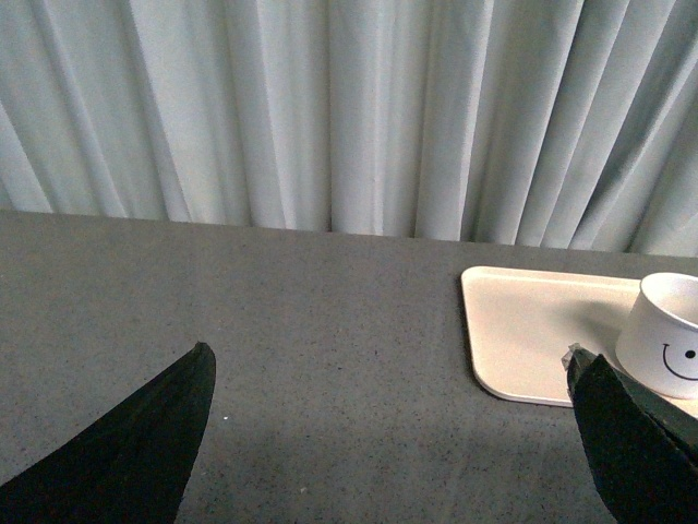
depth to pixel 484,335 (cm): 47
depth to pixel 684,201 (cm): 60
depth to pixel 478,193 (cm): 65
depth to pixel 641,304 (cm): 39
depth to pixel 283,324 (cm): 49
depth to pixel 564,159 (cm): 56
